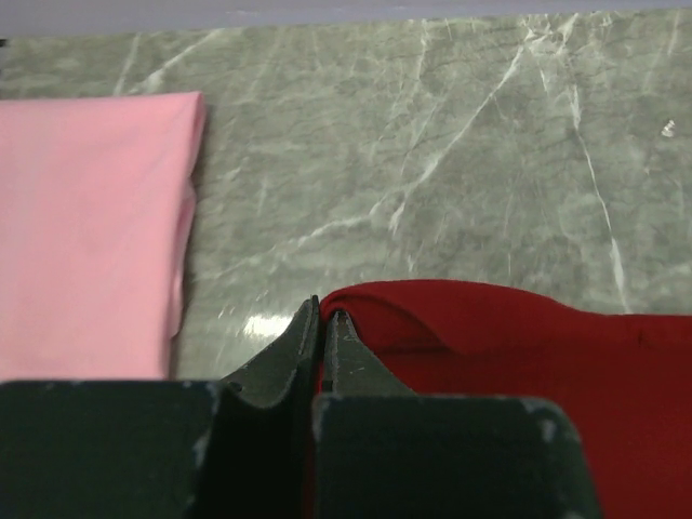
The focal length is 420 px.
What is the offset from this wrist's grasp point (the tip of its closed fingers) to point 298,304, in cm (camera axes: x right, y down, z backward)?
(-2.4, 1.0, -13.4)

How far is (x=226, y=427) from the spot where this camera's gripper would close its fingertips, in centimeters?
11.1

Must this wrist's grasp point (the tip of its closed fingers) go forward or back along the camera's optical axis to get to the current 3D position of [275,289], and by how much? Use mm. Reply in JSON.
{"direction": "forward", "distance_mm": 137}

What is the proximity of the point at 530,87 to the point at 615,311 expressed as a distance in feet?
0.53

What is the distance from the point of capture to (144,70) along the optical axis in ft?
1.08

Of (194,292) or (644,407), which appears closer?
(644,407)

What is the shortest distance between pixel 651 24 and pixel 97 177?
0.40 meters

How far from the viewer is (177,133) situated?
289 mm

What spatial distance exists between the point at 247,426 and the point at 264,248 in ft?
0.83

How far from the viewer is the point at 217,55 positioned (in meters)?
0.32

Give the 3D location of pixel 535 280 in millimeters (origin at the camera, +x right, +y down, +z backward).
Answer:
(122, 12, -270)

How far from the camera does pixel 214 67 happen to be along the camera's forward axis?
0.32m

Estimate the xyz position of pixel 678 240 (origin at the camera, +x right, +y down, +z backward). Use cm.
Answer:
(21.1, -1.4, -26.5)

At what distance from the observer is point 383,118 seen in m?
0.30

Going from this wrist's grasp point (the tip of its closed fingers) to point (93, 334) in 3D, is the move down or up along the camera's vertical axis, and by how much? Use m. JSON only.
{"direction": "down", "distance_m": 0.029}

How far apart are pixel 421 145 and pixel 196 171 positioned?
162 mm

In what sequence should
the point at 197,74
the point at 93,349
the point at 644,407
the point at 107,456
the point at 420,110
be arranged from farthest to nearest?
the point at 197,74
the point at 420,110
the point at 93,349
the point at 644,407
the point at 107,456

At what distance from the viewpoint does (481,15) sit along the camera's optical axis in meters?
0.31

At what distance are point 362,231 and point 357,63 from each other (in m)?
0.13

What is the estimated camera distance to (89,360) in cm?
27.1

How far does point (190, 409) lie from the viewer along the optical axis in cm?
3.3

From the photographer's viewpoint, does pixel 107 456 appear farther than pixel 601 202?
No

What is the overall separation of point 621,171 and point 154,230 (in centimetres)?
31.0

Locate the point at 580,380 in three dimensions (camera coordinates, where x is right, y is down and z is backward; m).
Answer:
(0.137, 0.069, -0.244)

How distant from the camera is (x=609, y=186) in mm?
275

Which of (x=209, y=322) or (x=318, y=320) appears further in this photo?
(x=209, y=322)

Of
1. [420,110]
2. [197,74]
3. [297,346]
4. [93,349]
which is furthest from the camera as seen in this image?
[197,74]
